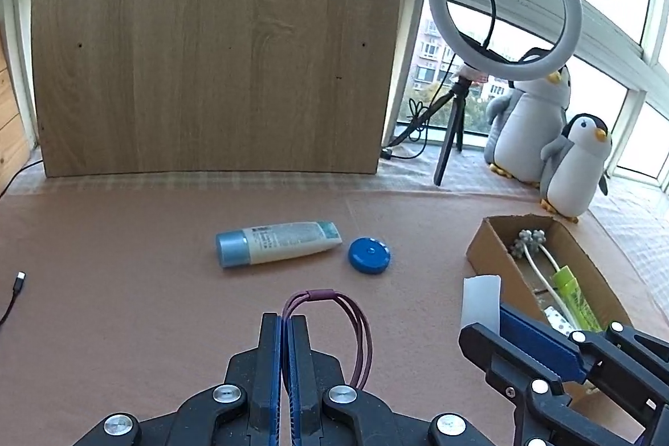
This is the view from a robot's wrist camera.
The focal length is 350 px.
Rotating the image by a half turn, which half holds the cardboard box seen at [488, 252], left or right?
left
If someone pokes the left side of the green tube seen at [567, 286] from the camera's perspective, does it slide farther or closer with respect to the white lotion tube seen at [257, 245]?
farther
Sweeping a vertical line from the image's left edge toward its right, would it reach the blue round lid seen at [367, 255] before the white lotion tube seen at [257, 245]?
no
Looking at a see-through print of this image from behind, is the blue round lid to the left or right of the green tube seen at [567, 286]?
right
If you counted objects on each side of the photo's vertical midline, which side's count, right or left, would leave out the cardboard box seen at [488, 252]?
left
